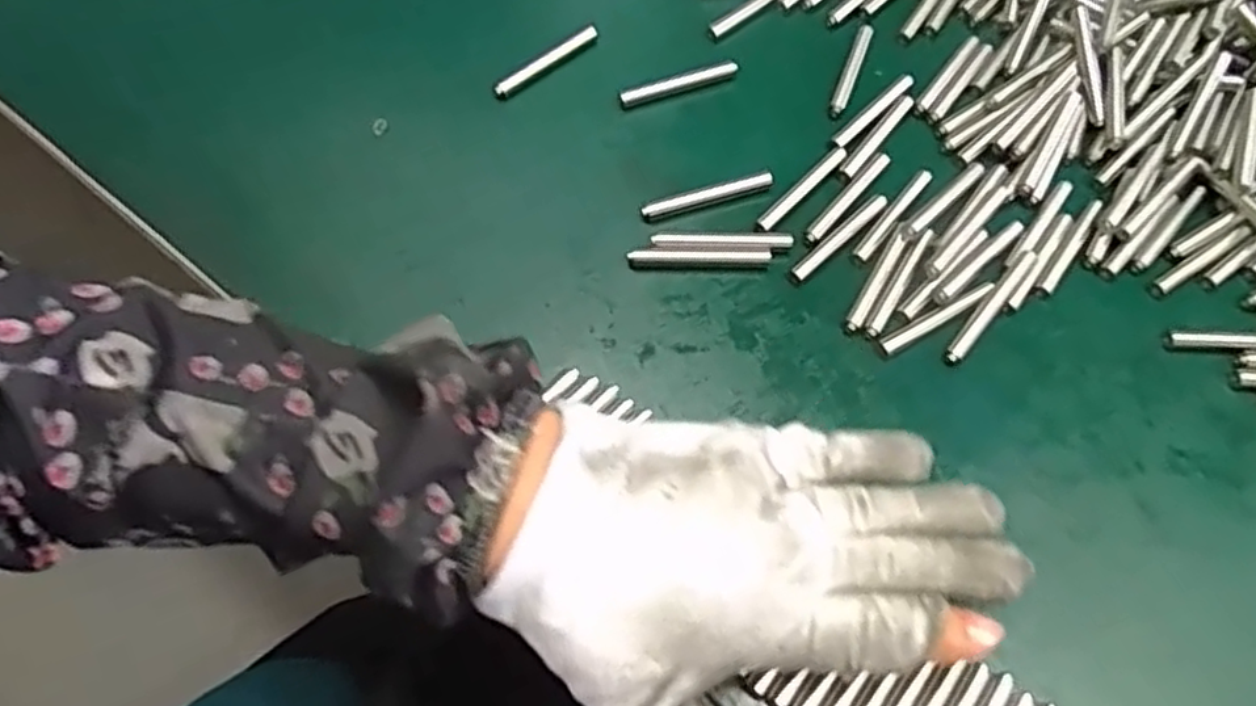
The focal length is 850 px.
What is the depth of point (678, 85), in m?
0.40
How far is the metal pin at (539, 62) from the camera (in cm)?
40.2
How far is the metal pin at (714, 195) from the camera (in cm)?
36.7
